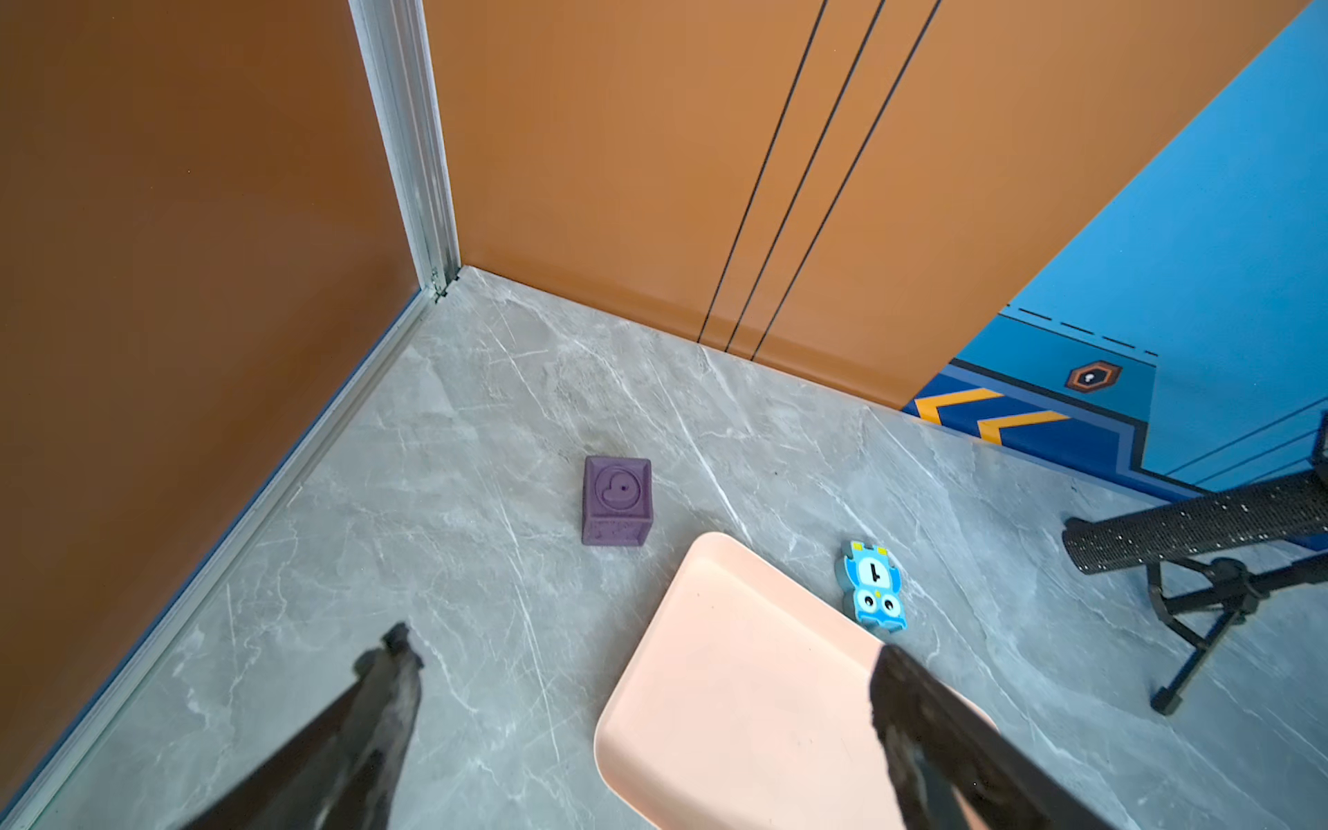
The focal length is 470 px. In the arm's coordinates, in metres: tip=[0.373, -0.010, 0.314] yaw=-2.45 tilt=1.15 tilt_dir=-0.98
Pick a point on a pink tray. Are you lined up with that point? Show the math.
Pink tray: pixel (735, 739)
Where the gripper would land if it went straight down: (560, 762)
Error right in the picture ≈ 0.127 m
Error up in the picture ≈ 0.014 m
Picture right, in the arm's axes = (cos(yaw), sin(yaw)) = (cos(-2.45), sin(-2.45)) = (-0.770, -0.638)
Picture up, in the arm's axes = (-sin(yaw), cos(yaw)) = (0.638, -0.770)
Move = error right × picture right + error up × picture up = 0.127 × (-0.770, -0.638) + 0.014 × (0.638, -0.770) = (-0.089, -0.092) m
Goal = tip + move = (0.373, -0.010) + (-0.089, -0.092) = (0.284, -0.102) m
Distance to move = √((-0.089)² + (-0.092)²) = 0.128 m
Lined up (within 0.02 m)? 0.128 ≥ 0.02, so no
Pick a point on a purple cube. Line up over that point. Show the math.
Purple cube: pixel (615, 505)
Where the gripper would land if it went straight down: (560, 762)
Error right in the picture ≈ 0.022 m
Error up in the picture ≈ 0.156 m
Picture right, in the arm's axes = (cos(yaw), sin(yaw)) = (cos(-2.45), sin(-2.45)) = (-0.770, -0.638)
Picture up, in the arm's axes = (-sin(yaw), cos(yaw)) = (0.638, -0.770)
Move = error right × picture right + error up × picture up = 0.022 × (-0.770, -0.638) + 0.156 × (0.638, -0.770) = (0.083, -0.134) m
Goal = tip + move = (0.373, -0.010) + (0.083, -0.134) = (0.456, -0.144) m
Distance to move = √(0.083² + (-0.134)²) = 0.158 m
Lined up already (within 0.02 m)? 0.158 ≥ 0.02, so no
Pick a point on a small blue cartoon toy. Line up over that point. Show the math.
Small blue cartoon toy: pixel (869, 577)
Where the gripper would land if it went straight down: (560, 762)
Error right in the picture ≈ 0.258 m
Error up in the picture ≈ 0.128 m
Picture right, in the arm's axes = (cos(yaw), sin(yaw)) = (cos(-2.45), sin(-2.45)) = (-0.770, -0.638)
Picture up, in the arm's axes = (-sin(yaw), cos(yaw)) = (0.638, -0.770)
Move = error right × picture right + error up × picture up = 0.258 × (-0.770, -0.638) + 0.128 × (0.638, -0.770) = (-0.117, -0.263) m
Goal = tip + move = (0.373, -0.010) + (-0.117, -0.263) = (0.256, -0.273) m
Distance to move = √((-0.117)² + (-0.263)²) = 0.288 m
Lined up already (within 0.02 m)? 0.288 ≥ 0.02, so no
